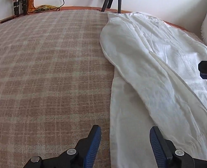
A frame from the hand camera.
**Question:** How long would a straight line from the checked beige blanket at (x=36, y=84) to the surface at (x=42, y=154) be? No need to be exact.
**Answer:** That's roughly 11cm.

**Question:** How far away from the viewer does the checked beige blanket at (x=36, y=84) sit? No need to be exact.
**Answer:** I'd estimate 20cm.

**Question:** Estimate the distance from the camera to the white shirt at (x=165, y=80). No need to be exact.
**Answer:** Estimated at 21cm.

